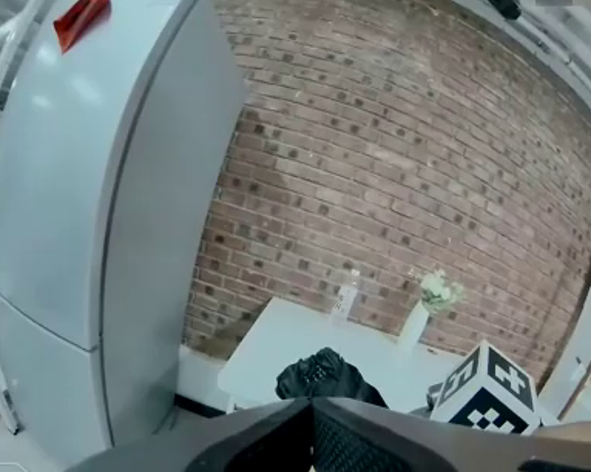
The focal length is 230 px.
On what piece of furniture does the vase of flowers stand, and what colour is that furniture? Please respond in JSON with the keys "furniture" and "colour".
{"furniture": "table", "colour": "white"}
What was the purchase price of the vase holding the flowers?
The price of the vase cannot be determined from the photo.
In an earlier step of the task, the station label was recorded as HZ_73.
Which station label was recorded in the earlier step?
The label HZ_73.
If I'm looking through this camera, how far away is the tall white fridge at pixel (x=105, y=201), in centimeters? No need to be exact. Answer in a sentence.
The range from the camera to the tall white fridge at pixel (x=105, y=201) is 38 centimetres.
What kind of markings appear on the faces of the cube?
The faces of the cube bear black-and-white square fiducial-style patterns.
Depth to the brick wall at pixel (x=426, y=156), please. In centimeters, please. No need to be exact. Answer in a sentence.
The distance from the camera to the brick wall at pixel (x=426, y=156) is 90 centimetres.
